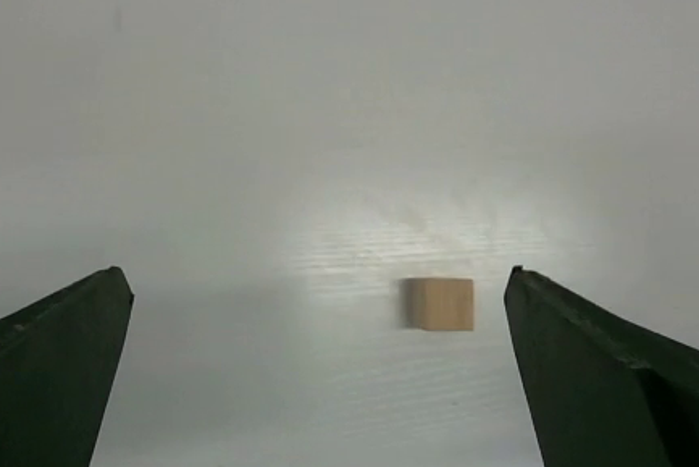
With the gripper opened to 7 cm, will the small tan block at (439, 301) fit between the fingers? yes
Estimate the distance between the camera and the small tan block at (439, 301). approx. 36.3 cm
